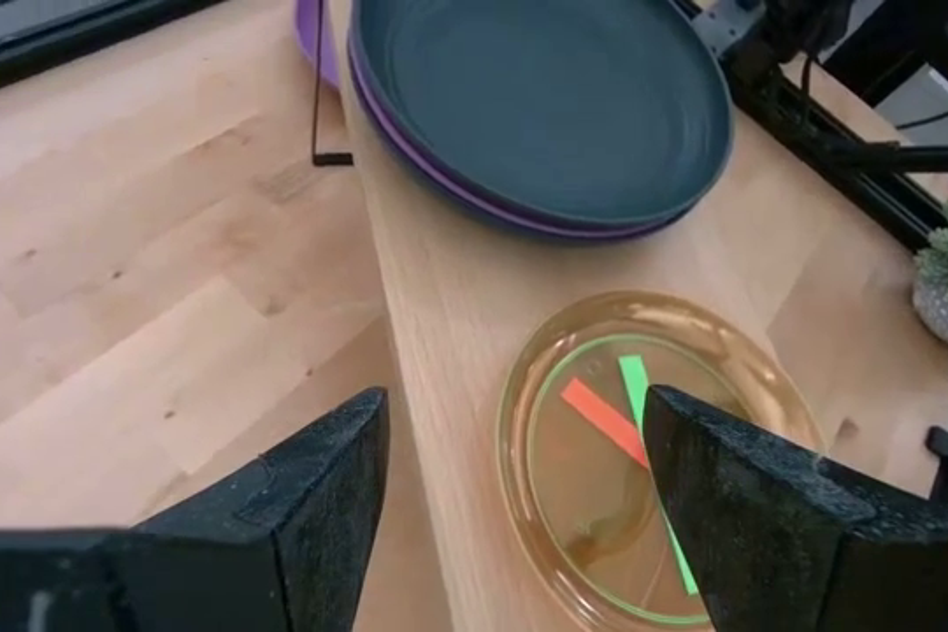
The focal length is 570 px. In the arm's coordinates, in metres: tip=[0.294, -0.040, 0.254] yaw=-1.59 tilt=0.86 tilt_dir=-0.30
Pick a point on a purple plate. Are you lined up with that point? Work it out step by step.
Purple plate: at (429, 167)
Going straight down, the gripper lands at: (349, 544)
Offset right in the image: about -0.002 m
Offset up in the image: about 0.135 m
Image right, in the arm's axes = (cos(yaw), sin(yaw)) = (cos(-1.59), sin(-1.59)) = (-0.019, -1.000)
Image up, in the arm's axes = (-sin(yaw), cos(yaw)) = (1.000, -0.019)
Move = offset right * image right + offset up * image up = -0.002 * (-0.019, -1.000) + 0.135 * (1.000, -0.019) = (0.135, -0.001) m
Goal = tip + move = (0.294, -0.040) + (0.135, -0.001) = (0.429, -0.041) m
Length of the move = sqrt(0.135^2 + (-0.001)^2) = 0.135 m
Lined up (within 0.02 m)? 0.135 >= 0.02, so no
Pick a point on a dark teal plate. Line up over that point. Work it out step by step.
Dark teal plate: at (538, 97)
Going straight down, the gripper lands at: (349, 544)
Offset right in the image: about 0.053 m
Offset up in the image: about 0.198 m
Image right, in the arm's axes = (cos(yaw), sin(yaw)) = (cos(-1.59), sin(-1.59)) = (-0.019, -1.000)
Image up, in the arm's axes = (-sin(yaw), cos(yaw)) = (1.000, -0.019)
Move = offset right * image right + offset up * image up = 0.053 * (-0.019, -1.000) + 0.198 * (1.000, -0.019) = (0.197, -0.057) m
Goal = tip + move = (0.294, -0.040) + (0.197, -0.057) = (0.491, -0.097) m
Length of the move = sqrt(0.197^2 + (-0.057)^2) = 0.205 m
Lined up to begin with (within 0.02 m)? 0.205 >= 0.02, so no
